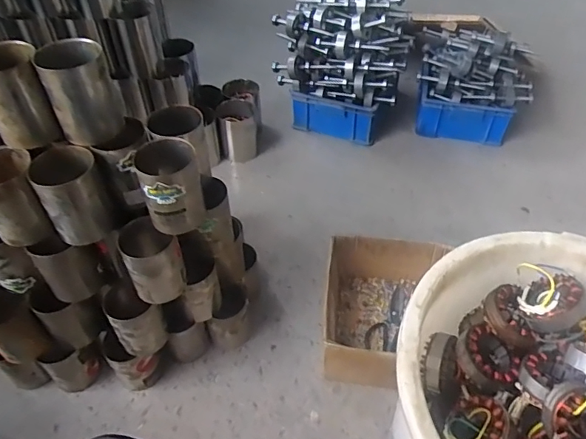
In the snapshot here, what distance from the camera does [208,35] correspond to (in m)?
1.772

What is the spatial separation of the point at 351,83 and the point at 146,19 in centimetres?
57.9

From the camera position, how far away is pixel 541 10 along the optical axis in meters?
2.362

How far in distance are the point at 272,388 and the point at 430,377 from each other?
414 millimetres

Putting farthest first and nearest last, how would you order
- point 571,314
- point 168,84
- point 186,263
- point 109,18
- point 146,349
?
point 168,84 → point 109,18 → point 146,349 → point 186,263 → point 571,314

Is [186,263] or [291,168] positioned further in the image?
[291,168]

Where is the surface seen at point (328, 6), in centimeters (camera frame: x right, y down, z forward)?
(10.2, -62.2, 132.2)

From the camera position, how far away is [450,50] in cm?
144.2

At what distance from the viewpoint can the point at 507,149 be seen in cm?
150.4

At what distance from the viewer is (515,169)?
57.15 inches

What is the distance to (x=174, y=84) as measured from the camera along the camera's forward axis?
1.250 meters

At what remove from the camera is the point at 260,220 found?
1.279 m

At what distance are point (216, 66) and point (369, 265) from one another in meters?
1.118

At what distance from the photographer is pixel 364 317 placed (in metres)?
1.057

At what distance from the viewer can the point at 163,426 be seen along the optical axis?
943mm

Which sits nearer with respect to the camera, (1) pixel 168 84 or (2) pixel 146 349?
(2) pixel 146 349

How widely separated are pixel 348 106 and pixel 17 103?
965 mm

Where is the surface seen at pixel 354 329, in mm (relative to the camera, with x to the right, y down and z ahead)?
(139, 247, 1053)

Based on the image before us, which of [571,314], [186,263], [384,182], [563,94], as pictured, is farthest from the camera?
[563,94]

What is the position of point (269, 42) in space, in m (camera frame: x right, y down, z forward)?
(-0.101, -0.766, 1.976)

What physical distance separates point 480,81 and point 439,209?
0.460m

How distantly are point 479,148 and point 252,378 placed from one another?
1.015m

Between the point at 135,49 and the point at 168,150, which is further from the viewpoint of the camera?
the point at 135,49
